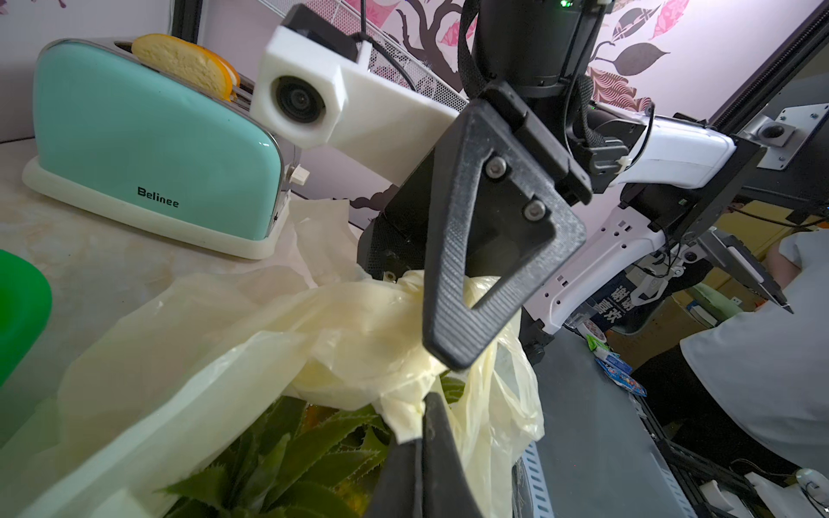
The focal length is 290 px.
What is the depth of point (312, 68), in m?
0.10
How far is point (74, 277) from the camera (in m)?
0.31
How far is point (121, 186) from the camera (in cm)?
35.3
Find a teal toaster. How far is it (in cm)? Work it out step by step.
Position in the image: (156, 155)
Endpoints: (134, 226), (180, 81)
Size in pixels = sqrt((180 - 134)**2 + (226 - 81)**2) = 152 px
Actual size ~ 18.3 cm
Depth = focal length * actual size / size in pixels = 290 * 18.3 / 152 = 34.9 cm
